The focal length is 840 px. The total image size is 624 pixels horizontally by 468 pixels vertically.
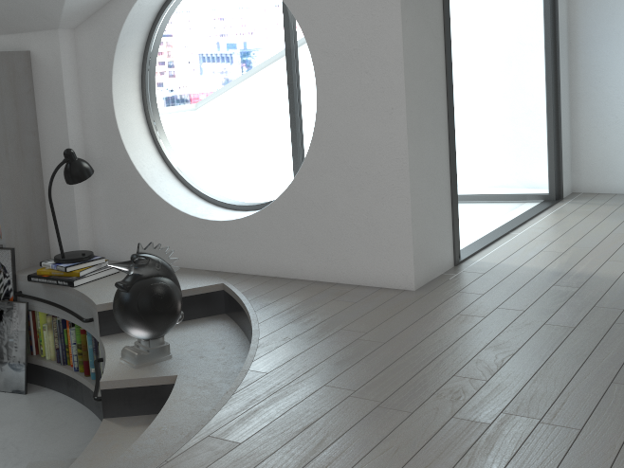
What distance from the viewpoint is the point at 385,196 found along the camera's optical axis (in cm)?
425

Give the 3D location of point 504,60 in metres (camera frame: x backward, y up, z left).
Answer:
(-27.37, 5.72, -6.32)

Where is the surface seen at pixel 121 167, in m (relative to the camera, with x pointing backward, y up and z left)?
(-5.17, 0.41, 1.18)

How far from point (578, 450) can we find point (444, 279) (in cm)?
197

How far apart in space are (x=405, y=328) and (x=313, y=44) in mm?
1556

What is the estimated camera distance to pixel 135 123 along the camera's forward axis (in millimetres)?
5248

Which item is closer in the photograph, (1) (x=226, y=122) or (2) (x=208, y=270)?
(2) (x=208, y=270)

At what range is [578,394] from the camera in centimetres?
292

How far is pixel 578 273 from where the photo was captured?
4.41m

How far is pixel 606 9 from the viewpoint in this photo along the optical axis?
6338mm

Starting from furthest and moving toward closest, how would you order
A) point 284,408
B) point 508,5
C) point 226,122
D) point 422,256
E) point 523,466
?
point 508,5 > point 226,122 > point 422,256 > point 284,408 > point 523,466

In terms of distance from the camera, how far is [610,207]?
6058mm

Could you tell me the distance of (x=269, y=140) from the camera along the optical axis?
24.6 m

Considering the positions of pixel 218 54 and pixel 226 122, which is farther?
pixel 218 54

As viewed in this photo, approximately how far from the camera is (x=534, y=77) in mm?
27301

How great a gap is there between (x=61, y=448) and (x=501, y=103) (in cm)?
2500

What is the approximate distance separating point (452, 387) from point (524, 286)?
1.34 metres

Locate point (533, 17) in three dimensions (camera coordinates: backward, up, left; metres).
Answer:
(-26.99, 7.05, -7.21)

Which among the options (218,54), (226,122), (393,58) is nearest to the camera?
(393,58)

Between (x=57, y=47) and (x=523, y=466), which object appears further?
(x=57, y=47)

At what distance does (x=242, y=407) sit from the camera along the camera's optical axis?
298 cm

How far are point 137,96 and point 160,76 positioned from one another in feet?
97.6

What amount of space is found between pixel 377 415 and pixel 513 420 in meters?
0.44
